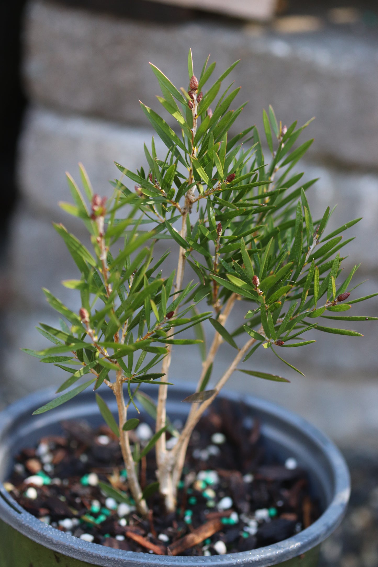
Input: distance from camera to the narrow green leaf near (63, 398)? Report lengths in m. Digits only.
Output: 0.353
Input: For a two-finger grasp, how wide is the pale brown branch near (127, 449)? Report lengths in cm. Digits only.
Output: 0.5
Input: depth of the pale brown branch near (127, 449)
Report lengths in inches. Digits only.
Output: 15.7
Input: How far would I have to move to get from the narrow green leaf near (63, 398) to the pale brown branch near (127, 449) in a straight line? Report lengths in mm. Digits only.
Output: 61
